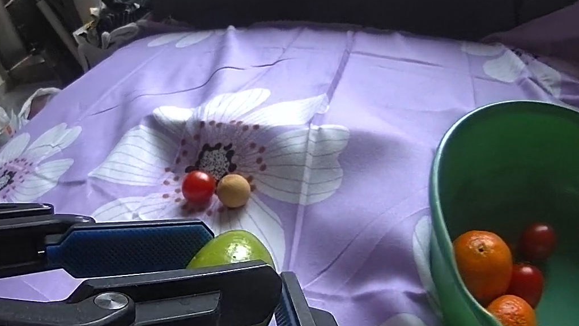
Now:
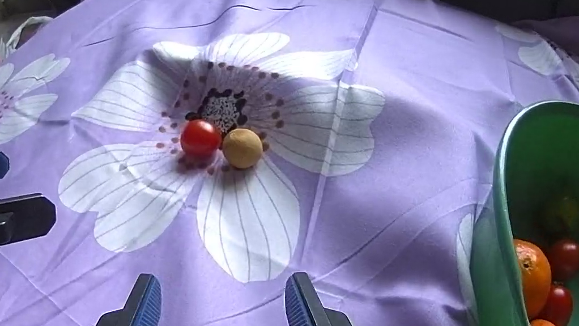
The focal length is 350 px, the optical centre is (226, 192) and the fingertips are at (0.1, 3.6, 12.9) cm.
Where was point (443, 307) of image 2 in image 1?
[404, 292]
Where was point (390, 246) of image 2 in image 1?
[358, 253]
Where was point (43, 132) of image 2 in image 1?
[64, 192]
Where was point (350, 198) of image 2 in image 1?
[325, 220]
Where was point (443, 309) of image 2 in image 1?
[404, 295]
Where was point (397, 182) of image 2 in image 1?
[363, 201]
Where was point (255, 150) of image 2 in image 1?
[244, 191]
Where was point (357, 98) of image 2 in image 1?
[326, 136]
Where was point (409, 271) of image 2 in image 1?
[375, 270]
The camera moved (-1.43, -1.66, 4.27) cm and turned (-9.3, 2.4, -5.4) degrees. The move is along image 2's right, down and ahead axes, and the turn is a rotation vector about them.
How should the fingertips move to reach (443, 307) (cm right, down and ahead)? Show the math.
Same point in image 1: (404, 292)
Lens distortion: too large to triangulate
Depth by eye ≈ 12.6 cm
Right of the camera ≈ 9.6 cm
Down from the camera ≈ 5.0 cm
From the fingertips = (right, down, depth) - fingertips = (9.6, 5.0, 12.6) - (0.1, 3.6, 12.9) = (9.5, 1.4, -0.3) cm
Would closing now pinch that exact spot? no
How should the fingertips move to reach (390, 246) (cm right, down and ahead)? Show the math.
Same point in image 1: (358, 253)
Lens distortion: too large to triangulate
Depth by eye ≈ 16.6 cm
Right of the camera ≈ 8.5 cm
Down from the camera ≈ 2.8 cm
From the fingertips = (right, down, depth) - fingertips = (8.5, 2.8, 16.6) - (0.1, 3.6, 12.9) = (8.4, -0.8, 3.7) cm
Would closing now pinch that exact spot? no
